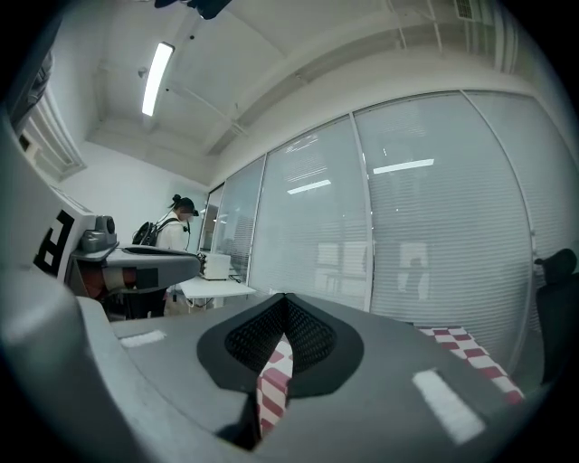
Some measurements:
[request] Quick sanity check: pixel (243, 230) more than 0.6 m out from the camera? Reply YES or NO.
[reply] YES
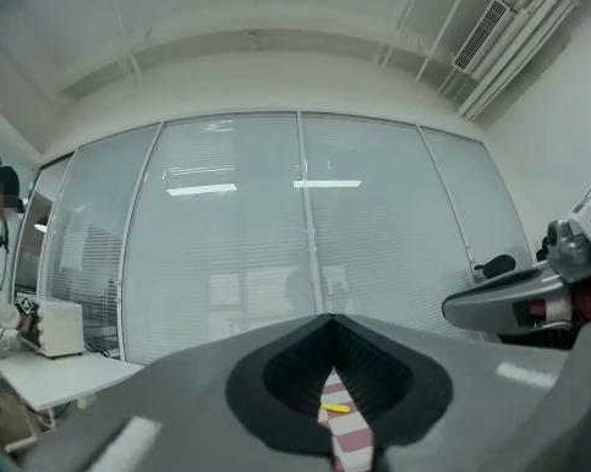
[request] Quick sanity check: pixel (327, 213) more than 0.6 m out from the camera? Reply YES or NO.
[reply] YES
